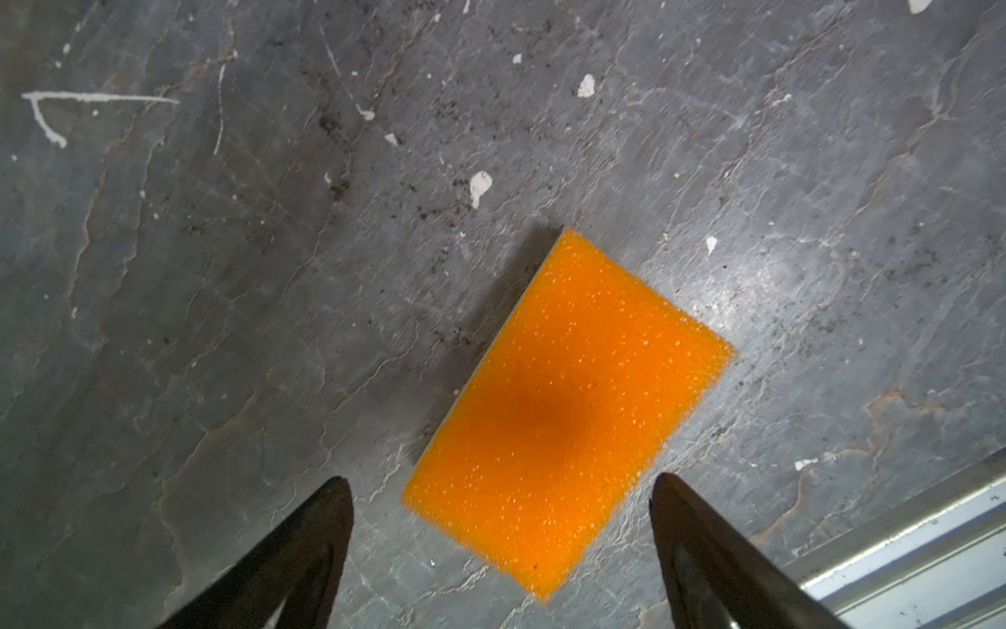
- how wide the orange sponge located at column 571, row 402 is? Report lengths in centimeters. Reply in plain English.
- The width across the orange sponge located at column 571, row 402 works out to 6.8 centimeters.
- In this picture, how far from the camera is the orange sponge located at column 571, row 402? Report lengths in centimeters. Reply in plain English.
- The depth of the orange sponge located at column 571, row 402 is 12.4 centimeters.
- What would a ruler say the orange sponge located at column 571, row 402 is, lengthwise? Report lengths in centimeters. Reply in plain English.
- Tip to tip, the orange sponge located at column 571, row 402 measures about 11.2 centimeters.
